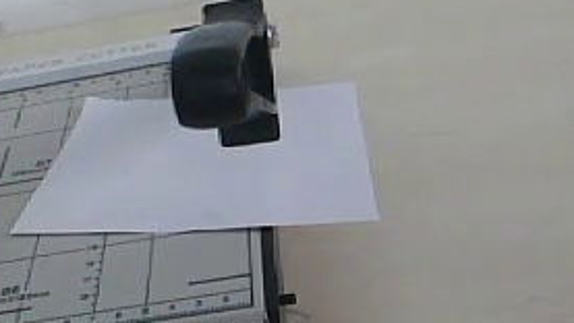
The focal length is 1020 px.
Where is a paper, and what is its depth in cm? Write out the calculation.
Location: (133, 172)
Edge pixels: (49, 169), (365, 151)
Span in pixels = sqrt((365 - 49)^2 + (169 - 151)^2) = 317 px
Actual span: about 14.6 cm
Depth = focal length * actual span / span in pixels = 1020 * 14.6 / 317 = 47.0 cm
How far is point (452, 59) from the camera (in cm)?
55.7
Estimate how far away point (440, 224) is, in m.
0.439
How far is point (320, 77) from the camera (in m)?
0.570
